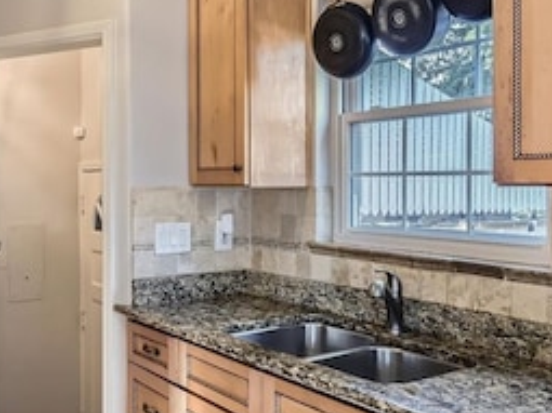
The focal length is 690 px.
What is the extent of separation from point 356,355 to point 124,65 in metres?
1.39

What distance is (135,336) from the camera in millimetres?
2639

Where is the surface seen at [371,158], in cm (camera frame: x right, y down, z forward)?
(35, -18, 266)

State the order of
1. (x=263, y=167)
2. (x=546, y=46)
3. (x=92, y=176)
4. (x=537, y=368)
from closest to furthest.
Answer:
(x=546, y=46), (x=537, y=368), (x=263, y=167), (x=92, y=176)

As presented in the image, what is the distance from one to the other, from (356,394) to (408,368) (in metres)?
0.53

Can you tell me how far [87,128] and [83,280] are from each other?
0.91 meters

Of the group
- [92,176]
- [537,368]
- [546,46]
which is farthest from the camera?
[92,176]

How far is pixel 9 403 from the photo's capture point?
390 cm

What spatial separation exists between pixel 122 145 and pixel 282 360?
1.16m

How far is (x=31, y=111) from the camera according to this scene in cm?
390

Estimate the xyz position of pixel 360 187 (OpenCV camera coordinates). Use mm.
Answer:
(310, -79, 2707)

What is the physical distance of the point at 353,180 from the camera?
2.72 metres

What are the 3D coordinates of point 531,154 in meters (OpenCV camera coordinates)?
(0.57, -0.12, 1.67)

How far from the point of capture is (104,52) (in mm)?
2667

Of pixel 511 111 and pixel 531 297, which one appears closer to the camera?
pixel 511 111

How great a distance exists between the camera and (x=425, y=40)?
2184 millimetres

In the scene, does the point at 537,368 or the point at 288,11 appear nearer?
the point at 537,368

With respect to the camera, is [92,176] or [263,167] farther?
[92,176]

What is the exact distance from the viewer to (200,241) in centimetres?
288

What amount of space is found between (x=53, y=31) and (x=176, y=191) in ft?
2.83

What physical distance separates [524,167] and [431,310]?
0.73m

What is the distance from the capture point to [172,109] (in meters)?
2.78

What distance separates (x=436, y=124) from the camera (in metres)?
2.42
